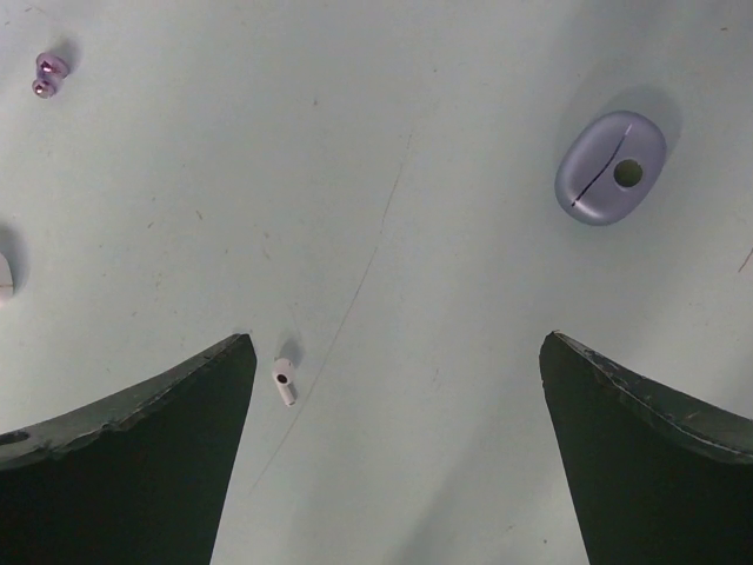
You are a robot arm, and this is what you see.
What's the left-right separation from the fingertips to the lavender charging case at 617,153?
11.7 cm right
Estimate the camera's range to the lavender charging case at 617,153.
approx. 26.8 cm
